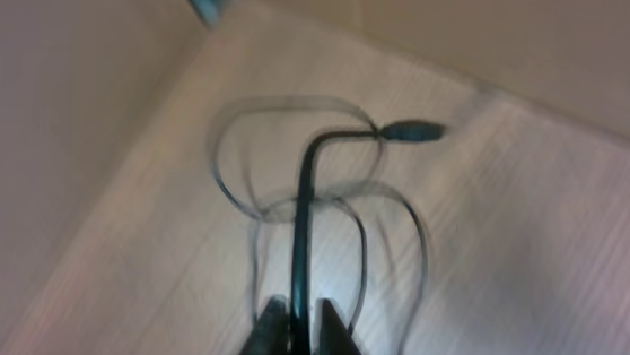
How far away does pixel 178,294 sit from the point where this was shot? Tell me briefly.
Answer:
44.3 cm or so.
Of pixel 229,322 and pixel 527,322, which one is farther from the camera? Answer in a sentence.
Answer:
That's pixel 229,322.
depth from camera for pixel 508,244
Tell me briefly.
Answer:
Somewhere near 38.4 cm.
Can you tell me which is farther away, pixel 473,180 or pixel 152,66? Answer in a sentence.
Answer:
Pixel 152,66 lies farther out.
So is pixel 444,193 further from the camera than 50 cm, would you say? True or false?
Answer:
false
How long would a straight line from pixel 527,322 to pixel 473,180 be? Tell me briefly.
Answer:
Looks like 15.2 cm.
